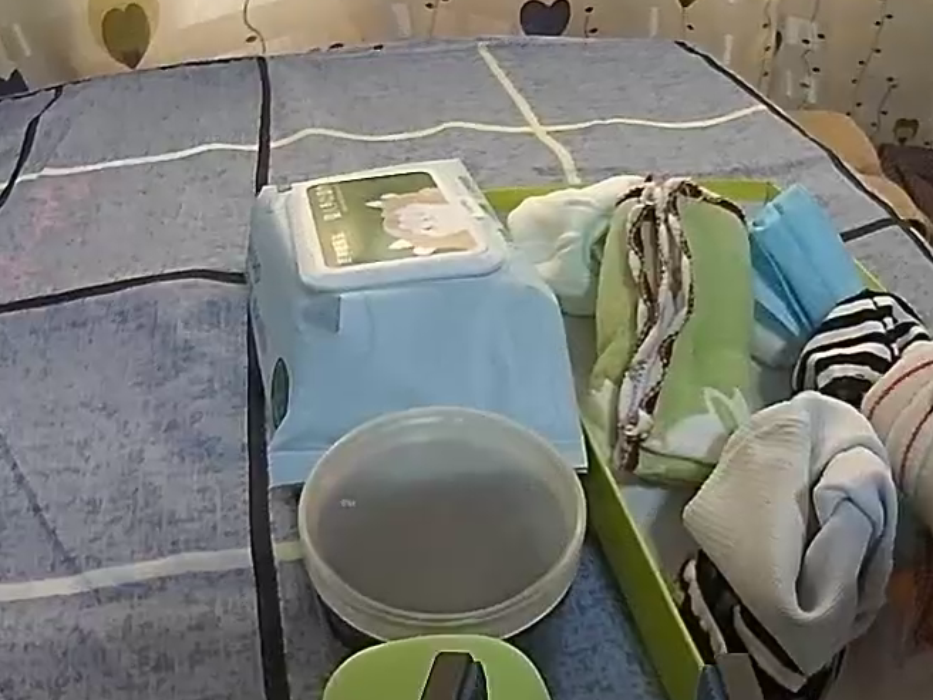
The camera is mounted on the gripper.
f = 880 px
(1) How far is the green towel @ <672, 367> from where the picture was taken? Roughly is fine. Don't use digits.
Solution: twenty-eight centimetres
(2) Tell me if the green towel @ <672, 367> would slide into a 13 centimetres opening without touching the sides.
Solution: yes
